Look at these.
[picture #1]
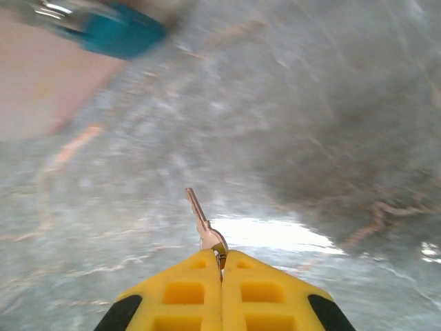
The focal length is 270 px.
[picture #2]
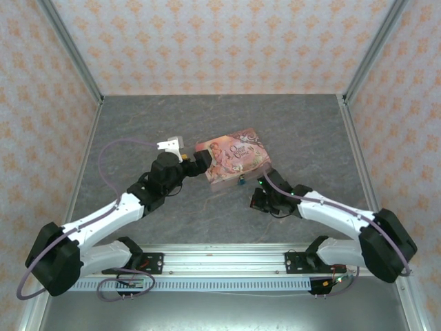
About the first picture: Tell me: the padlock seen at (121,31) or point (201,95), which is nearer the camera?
padlock seen at (121,31)

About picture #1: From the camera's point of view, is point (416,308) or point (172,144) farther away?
point (172,144)

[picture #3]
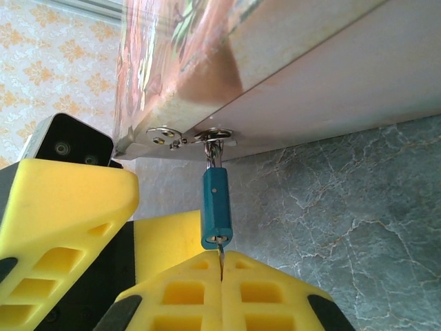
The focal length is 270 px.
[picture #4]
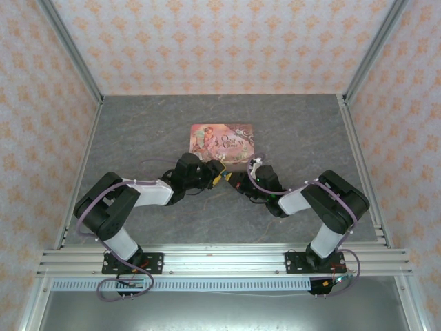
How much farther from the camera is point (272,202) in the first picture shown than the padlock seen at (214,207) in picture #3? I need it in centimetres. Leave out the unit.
2.3

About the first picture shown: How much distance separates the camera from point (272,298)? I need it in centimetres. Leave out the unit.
7.3

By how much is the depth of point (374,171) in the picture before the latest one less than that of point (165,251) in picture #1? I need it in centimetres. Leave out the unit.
4.9

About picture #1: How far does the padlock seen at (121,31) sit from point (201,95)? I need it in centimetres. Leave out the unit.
4.3

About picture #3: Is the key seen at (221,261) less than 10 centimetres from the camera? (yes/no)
yes

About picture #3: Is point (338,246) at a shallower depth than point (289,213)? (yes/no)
yes

